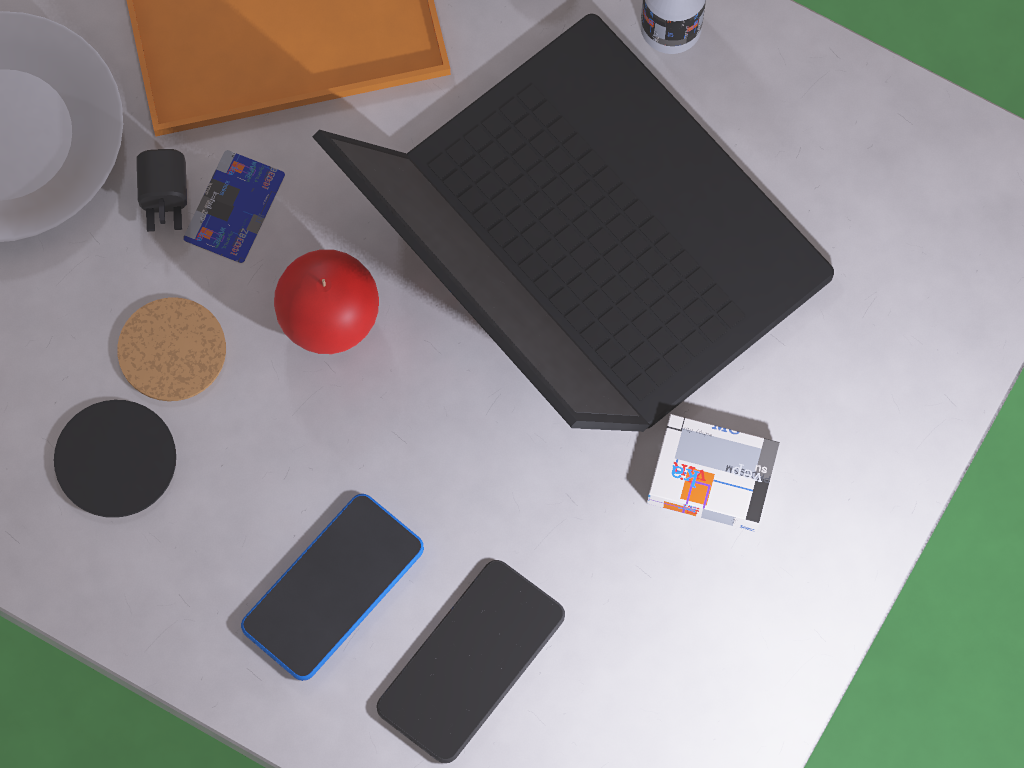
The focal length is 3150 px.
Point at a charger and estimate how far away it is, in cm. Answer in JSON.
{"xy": [161, 185], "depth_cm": 252.0}
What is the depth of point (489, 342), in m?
2.520
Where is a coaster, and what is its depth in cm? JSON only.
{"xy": [171, 349], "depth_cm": 251.3}
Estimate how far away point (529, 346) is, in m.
2.369
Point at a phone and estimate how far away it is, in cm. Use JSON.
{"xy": [470, 661], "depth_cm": 242.8}
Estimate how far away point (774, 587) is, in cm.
245.7
